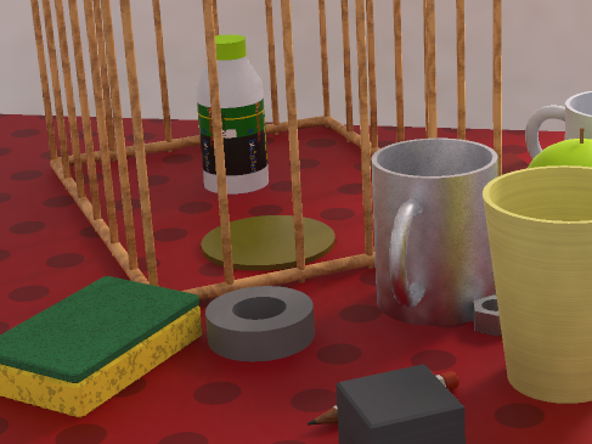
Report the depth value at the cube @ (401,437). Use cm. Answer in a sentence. The distance between the lens and the cube @ (401,437) is 59.4 centimeters.
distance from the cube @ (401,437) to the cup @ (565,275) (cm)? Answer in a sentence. The cup @ (565,275) lies at a distance from the cube @ (401,437) of about 12.6 centimeters.
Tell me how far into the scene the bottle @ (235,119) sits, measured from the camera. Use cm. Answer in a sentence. The bottle @ (235,119) appears at a camera distance of 100.2 centimeters.
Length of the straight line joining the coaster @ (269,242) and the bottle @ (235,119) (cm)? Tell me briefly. Straight-line distance, the coaster @ (269,242) to the bottle @ (235,119): 13.1 centimeters.
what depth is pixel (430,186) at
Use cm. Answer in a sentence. The picture puts pixel (430,186) at a depth of 75.2 centimeters.
